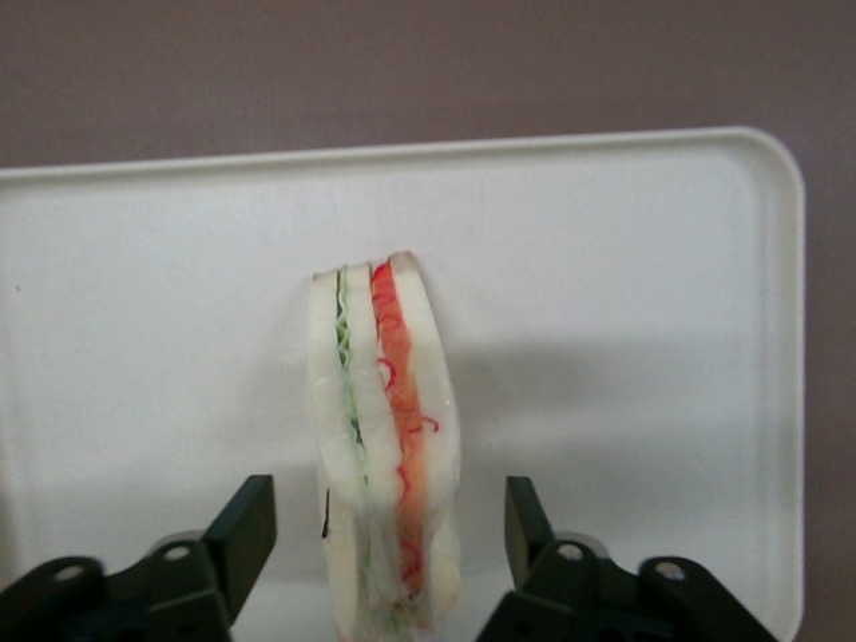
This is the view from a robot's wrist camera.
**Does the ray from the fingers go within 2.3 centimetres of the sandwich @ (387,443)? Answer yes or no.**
yes

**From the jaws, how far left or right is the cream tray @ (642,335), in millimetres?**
right: 114 millimetres

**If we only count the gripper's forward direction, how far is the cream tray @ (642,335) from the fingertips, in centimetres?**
9.1 centimetres

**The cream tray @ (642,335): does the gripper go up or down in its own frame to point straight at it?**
up

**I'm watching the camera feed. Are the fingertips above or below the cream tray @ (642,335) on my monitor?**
below

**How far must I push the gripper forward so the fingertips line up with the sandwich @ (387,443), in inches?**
0.7 inches

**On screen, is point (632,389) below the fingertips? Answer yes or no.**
no

